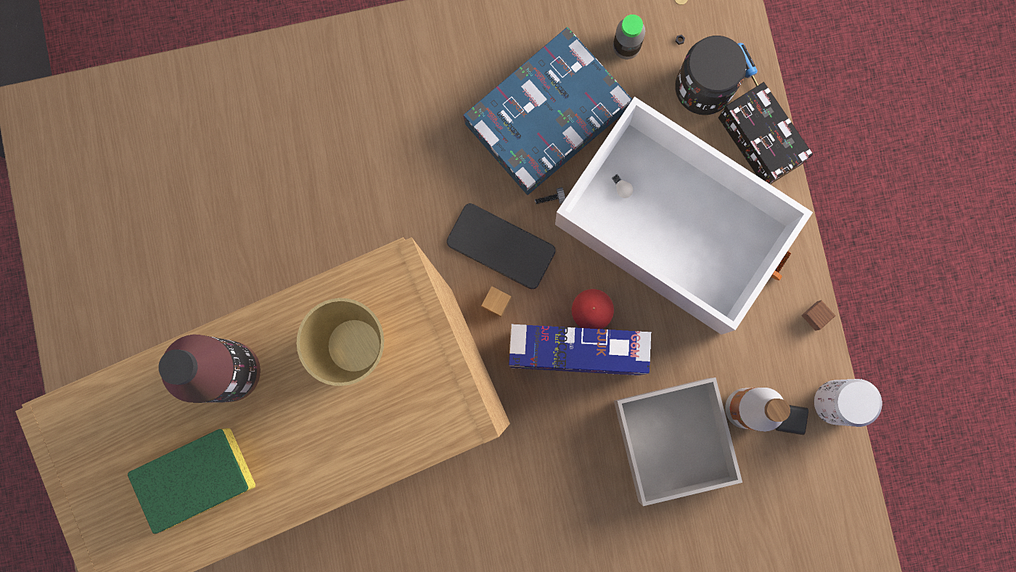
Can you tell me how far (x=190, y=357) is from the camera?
0.97 meters

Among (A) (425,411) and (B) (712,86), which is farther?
(B) (712,86)

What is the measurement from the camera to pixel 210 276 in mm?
1734

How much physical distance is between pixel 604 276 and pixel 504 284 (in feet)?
0.49

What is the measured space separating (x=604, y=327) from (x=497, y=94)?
38.0cm

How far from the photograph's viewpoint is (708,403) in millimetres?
1696

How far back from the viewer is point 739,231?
172.0 centimetres

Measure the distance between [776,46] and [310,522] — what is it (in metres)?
1.55

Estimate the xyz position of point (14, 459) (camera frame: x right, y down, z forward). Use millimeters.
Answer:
(-1095, 384, 2523)

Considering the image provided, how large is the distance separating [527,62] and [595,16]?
0.15m

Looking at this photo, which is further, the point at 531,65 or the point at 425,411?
the point at 531,65

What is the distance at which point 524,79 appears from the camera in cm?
169.0

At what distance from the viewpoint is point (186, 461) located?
1104 mm

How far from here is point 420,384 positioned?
3.745 feet

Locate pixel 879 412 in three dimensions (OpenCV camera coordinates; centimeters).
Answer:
(51.3, 17.5, 157.4)

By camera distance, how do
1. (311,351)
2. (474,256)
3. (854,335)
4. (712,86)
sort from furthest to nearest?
(854,335) > (474,256) > (712,86) > (311,351)

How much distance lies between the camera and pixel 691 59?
5.314 ft
